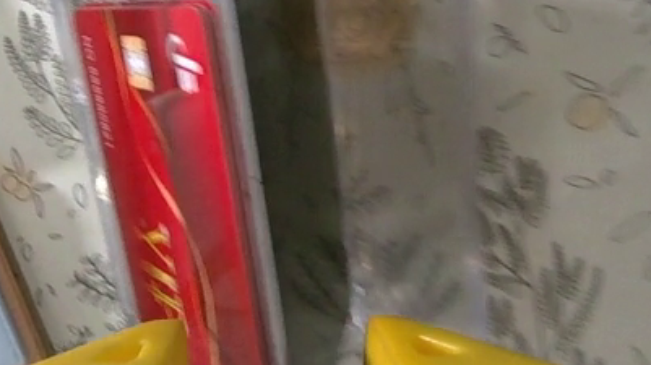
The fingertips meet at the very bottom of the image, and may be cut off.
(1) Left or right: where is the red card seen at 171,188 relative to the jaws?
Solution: Left.
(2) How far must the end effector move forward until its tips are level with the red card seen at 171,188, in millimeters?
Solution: 40 millimeters.
